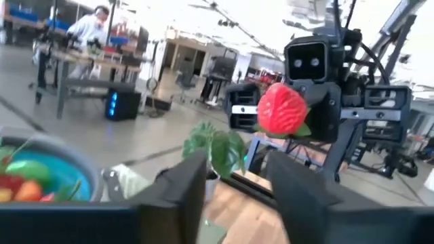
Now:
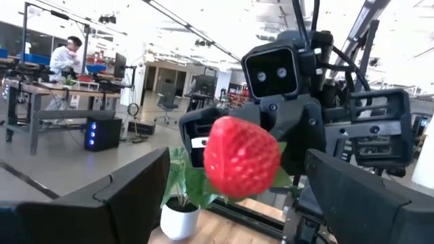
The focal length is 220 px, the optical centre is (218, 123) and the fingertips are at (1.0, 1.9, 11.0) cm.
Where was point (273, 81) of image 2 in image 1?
[307, 68]
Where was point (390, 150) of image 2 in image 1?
[391, 133]
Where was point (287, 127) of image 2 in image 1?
[311, 103]
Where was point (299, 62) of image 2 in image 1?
[330, 55]
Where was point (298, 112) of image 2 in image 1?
[322, 94]
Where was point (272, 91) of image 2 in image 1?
[304, 76]
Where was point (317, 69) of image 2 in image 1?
[344, 63]
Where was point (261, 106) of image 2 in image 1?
[294, 86]
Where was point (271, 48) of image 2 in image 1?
[309, 41]
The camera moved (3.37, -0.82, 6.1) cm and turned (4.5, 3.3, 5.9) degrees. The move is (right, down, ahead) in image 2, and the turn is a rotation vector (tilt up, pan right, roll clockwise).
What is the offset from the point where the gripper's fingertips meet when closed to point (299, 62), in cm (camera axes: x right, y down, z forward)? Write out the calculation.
In image 1: (330, 55)
Lens distortion: small
Corrected for the turn = (330, 55) rotated by (-4.5, -3.3, -5.9) degrees = (306, 65)
Parallax in x = 306 - 299 = 7 px, too small to triangulate
Depth ≈ 20.4 cm
Right of the camera ≈ 7.6 cm
Down from the camera ≈ -5.8 cm
From the fingertips = (right, down, depth) - fingertips = (7.6, -5.8, 20.4) - (1.0, 1.9, 11.0) = (6.6, -7.7, 9.4) cm
Between the fingers? no
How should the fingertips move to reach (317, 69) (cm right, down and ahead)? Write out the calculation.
In image 1: (344, 63)
Lens distortion: small
Corrected for the turn = (344, 63) rotated by (-4.5, -3.3, -5.9) degrees = (320, 71)
Parallax in x = 320 - 317 = 3 px, too small to triangulate
Depth ≈ 23.4 cm
Right of the camera ≈ 10.7 cm
Down from the camera ≈ -5.8 cm
From the fingertips = (right, down, depth) - fingertips = (10.7, -5.8, 23.4) - (1.0, 1.9, 11.0) = (9.7, -7.7, 12.4) cm
Between the fingers? no
